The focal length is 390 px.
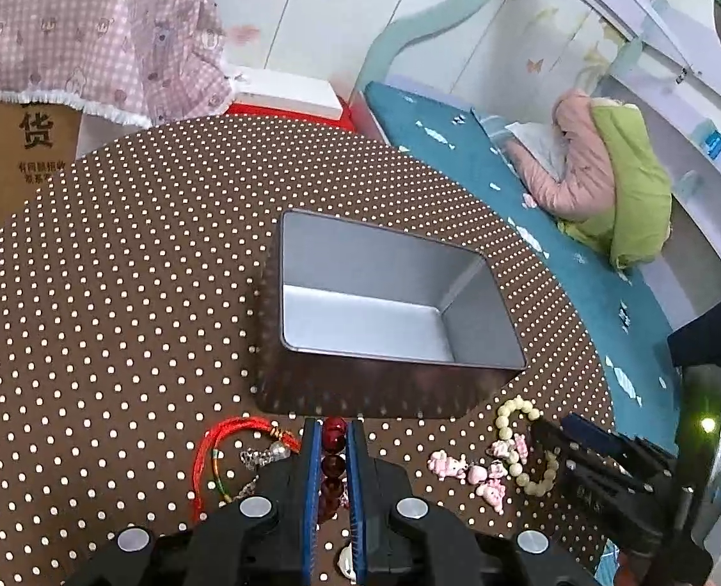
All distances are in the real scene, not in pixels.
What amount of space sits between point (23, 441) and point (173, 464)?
0.087 metres

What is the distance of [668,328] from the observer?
1245 millimetres

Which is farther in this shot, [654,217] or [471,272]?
[654,217]

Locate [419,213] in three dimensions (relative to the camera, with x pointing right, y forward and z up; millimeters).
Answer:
(61, 396, 81)

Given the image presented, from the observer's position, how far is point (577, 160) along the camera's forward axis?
1190 mm

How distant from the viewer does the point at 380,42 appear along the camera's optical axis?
1330mm

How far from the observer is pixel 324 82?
4.656 feet

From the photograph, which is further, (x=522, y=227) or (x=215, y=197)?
(x=522, y=227)

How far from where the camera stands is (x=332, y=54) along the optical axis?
1.357 metres

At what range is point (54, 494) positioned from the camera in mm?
129

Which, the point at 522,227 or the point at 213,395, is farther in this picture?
the point at 522,227

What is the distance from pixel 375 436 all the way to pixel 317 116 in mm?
1259

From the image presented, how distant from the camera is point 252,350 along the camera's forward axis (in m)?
0.229

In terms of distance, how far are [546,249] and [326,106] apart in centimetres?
86.1

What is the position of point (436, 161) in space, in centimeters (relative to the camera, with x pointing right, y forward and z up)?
(24.2, 117.9, 41.6)

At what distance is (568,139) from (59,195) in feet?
4.981

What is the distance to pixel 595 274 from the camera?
1186mm

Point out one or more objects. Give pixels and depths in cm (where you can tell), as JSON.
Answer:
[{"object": "silver tin box", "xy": [478, 317], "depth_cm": 26.0}, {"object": "dark red bead bracelet", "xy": [332, 441]}, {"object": "round brown dotted table", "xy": [107, 304], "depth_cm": 20.7}, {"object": "red cord bracelet", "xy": [210, 450]}]
